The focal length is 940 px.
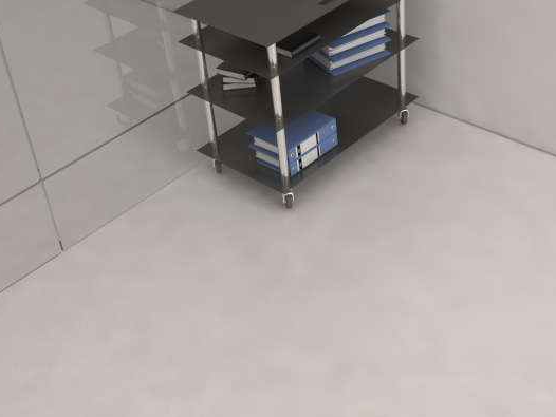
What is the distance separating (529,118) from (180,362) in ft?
6.60

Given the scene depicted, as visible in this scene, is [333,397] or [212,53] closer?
[333,397]

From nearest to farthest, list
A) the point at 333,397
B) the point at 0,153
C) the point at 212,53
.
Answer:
the point at 333,397, the point at 0,153, the point at 212,53

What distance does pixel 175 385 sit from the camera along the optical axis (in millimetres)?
3460

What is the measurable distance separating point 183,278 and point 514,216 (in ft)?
4.74

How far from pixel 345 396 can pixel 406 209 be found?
1.09 metres

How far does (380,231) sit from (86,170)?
1.30 m

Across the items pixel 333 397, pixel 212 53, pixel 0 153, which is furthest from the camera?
pixel 212 53

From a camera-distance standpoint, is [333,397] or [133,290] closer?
[333,397]

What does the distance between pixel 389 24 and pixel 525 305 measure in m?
1.43

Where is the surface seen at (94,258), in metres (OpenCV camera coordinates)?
(-0.80, 0.22, 4.08)

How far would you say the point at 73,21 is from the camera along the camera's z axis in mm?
3704

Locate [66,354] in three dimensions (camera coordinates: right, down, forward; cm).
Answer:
(-82, 57, 364)

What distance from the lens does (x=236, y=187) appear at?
4.40m

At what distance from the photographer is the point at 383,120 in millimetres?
4479

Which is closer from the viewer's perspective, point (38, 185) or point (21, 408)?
point (21, 408)

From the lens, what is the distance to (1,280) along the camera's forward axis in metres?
3.93

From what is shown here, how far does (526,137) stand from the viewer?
14.6ft

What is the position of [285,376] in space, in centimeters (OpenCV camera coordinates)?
(3, 62, 345)

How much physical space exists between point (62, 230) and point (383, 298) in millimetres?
1424

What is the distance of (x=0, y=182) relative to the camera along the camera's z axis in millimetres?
3738

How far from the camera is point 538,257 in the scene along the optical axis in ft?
12.6

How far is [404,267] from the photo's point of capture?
12.6ft
